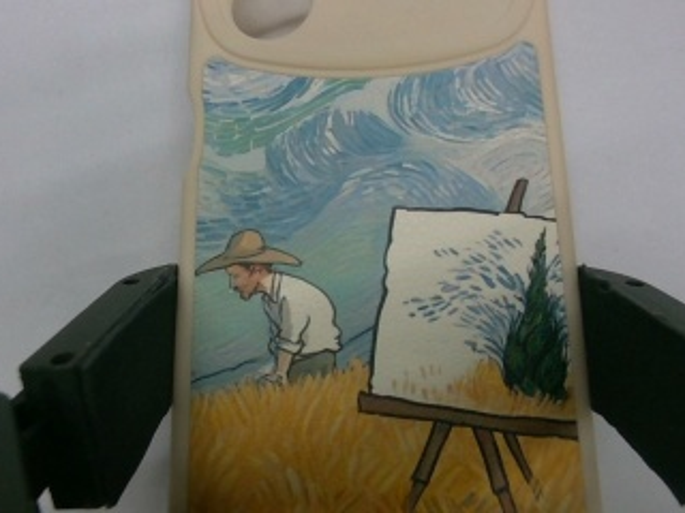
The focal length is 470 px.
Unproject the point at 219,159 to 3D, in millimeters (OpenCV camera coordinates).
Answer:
(-23, -18, 86)

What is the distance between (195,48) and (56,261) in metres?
0.055

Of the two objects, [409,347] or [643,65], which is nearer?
[409,347]

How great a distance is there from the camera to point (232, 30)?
0.305 feet

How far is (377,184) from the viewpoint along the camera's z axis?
8.5cm

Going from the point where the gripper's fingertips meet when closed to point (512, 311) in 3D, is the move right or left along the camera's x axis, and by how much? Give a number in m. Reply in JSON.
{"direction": "right", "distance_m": 0.021}

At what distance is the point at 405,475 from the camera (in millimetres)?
75

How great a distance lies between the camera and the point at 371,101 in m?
0.088

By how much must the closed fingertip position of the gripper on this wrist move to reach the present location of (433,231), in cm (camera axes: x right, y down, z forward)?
(0.8, -1.2, -3.1)

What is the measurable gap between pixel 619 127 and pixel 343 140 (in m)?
0.072

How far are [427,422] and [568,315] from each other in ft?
0.102

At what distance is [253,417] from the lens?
3.02 inches

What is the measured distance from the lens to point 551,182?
8.6 centimetres

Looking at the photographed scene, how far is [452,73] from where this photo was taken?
3.54 inches

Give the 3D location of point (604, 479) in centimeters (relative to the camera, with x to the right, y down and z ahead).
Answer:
(4.9, 4.2, 8.8)

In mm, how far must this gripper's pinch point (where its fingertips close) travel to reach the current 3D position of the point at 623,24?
92

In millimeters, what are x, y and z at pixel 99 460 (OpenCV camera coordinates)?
(-32, 27, 61)

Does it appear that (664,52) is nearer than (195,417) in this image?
No

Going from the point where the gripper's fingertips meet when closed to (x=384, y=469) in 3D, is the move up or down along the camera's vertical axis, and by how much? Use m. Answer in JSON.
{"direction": "down", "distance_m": 0.027}

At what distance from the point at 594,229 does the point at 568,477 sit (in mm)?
57

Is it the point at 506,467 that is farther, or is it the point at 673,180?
the point at 673,180

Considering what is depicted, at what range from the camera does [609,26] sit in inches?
4.64

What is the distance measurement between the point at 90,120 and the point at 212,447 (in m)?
0.081

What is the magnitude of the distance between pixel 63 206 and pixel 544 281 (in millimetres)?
102

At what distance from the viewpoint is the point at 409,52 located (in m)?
0.091
